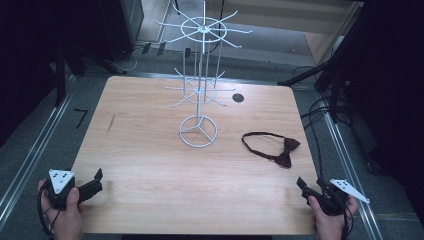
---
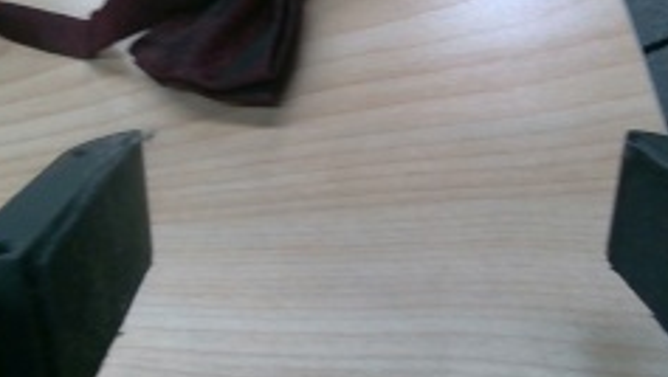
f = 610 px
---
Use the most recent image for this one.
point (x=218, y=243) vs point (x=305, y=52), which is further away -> point (x=305, y=52)
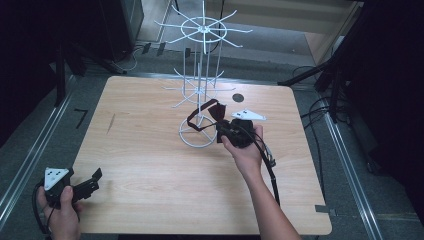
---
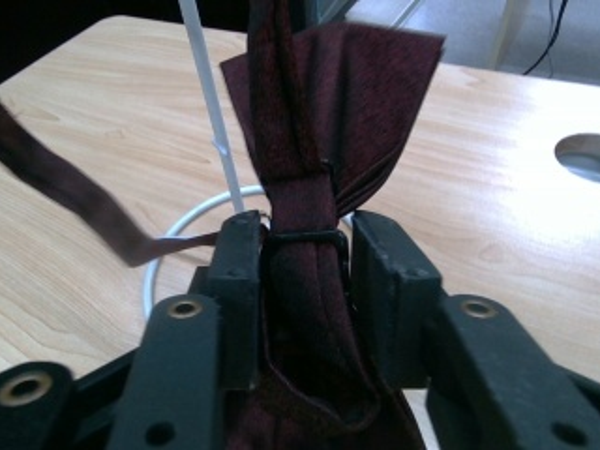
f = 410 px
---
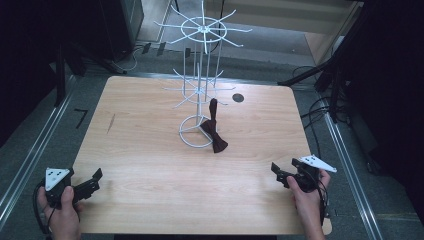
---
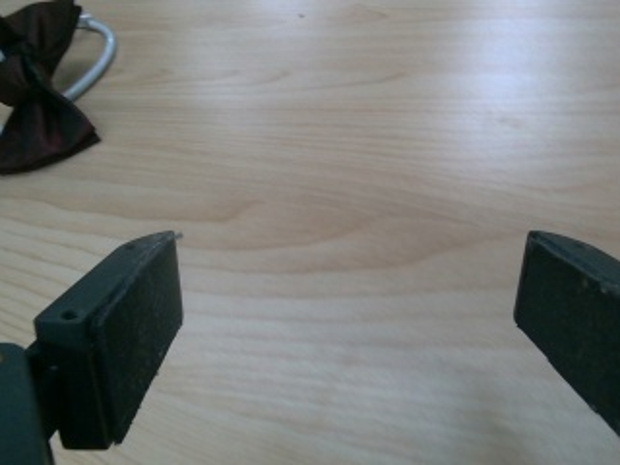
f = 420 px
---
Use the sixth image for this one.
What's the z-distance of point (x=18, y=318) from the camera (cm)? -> 17.2
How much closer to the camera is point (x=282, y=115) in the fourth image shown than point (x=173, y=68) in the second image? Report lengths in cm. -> 7.9
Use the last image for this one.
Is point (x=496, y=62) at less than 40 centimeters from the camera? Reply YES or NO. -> YES
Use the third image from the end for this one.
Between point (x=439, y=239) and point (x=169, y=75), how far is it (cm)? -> 30.4
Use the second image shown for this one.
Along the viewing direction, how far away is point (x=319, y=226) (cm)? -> 14.6
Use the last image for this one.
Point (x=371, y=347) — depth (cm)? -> 14.0
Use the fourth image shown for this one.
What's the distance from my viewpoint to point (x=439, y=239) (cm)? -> 24.6
